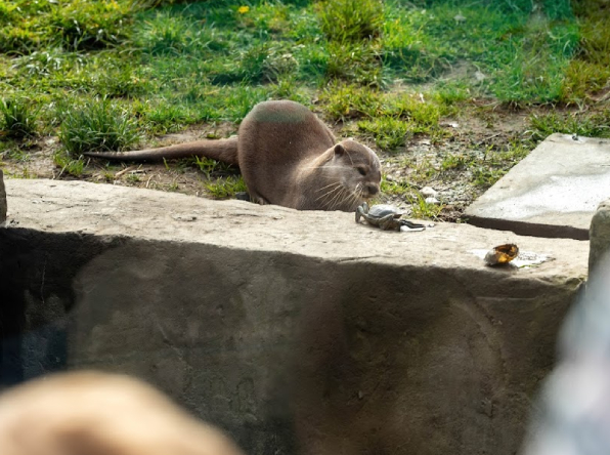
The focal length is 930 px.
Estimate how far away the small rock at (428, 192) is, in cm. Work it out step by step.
Opposite edges: (420, 192), (437, 192)
Real size ≈ 10.1 cm
Size in pixels = 437 - 420 = 17 px
Depth = focal length * real size / size in pixels = 930 * 10.1 / 17 = 552.5 cm
